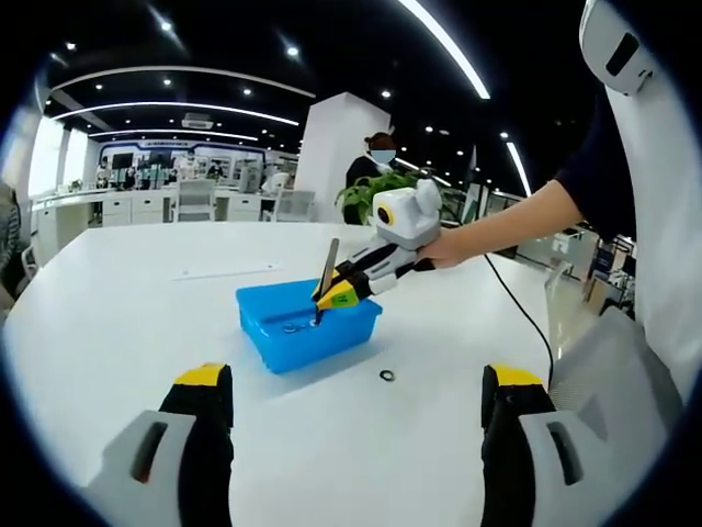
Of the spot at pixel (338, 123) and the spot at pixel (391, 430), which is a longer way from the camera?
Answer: the spot at pixel (338, 123)
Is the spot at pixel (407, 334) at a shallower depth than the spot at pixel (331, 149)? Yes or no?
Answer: yes
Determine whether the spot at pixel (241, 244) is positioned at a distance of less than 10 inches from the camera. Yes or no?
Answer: no
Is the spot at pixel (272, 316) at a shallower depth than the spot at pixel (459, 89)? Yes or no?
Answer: yes
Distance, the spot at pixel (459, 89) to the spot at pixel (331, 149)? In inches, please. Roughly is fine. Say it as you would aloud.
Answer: eighty-three inches
